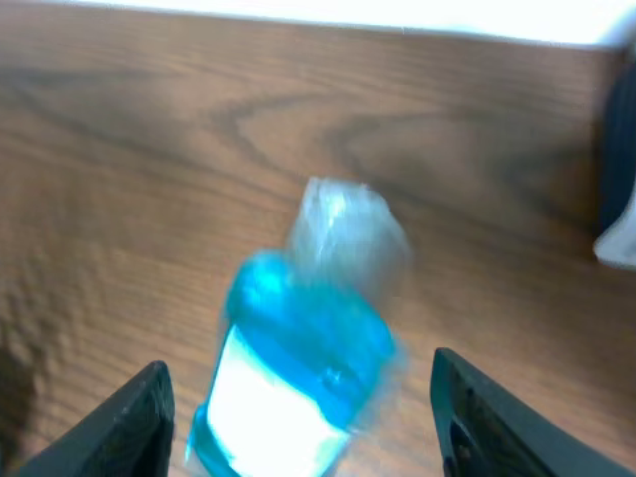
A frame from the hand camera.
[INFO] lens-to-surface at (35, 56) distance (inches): 14
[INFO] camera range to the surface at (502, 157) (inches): 11
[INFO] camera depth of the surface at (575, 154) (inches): 11
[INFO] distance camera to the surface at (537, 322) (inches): 10
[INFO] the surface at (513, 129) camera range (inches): 11
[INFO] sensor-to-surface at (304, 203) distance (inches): 11
